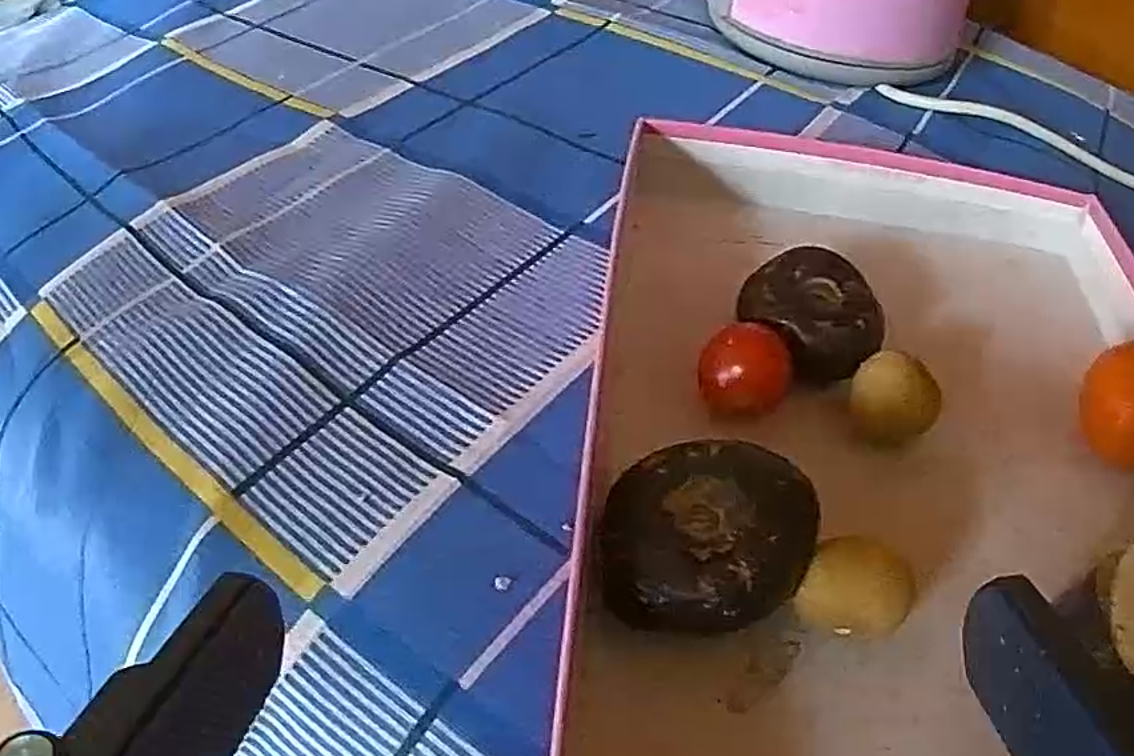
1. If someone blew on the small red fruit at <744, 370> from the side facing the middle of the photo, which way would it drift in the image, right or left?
right
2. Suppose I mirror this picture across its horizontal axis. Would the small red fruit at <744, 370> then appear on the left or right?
right
